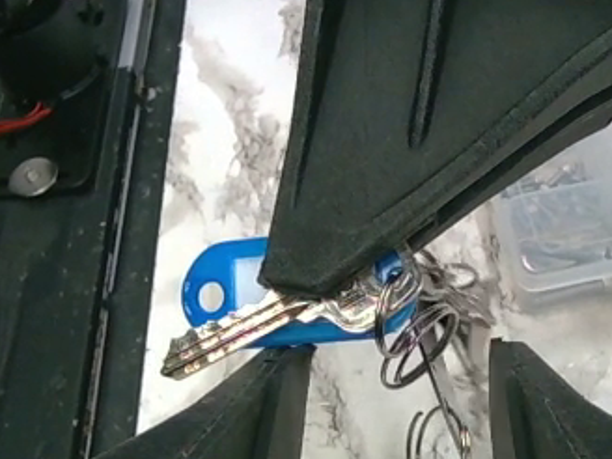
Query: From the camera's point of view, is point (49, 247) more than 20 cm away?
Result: Yes
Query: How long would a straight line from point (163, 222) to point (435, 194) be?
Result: 33.7 cm
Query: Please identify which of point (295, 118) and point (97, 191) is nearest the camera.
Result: Point (295, 118)
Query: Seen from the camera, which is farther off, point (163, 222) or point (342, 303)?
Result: Point (163, 222)
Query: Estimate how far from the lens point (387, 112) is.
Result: 13.6 cm
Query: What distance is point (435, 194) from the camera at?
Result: 13.0 cm
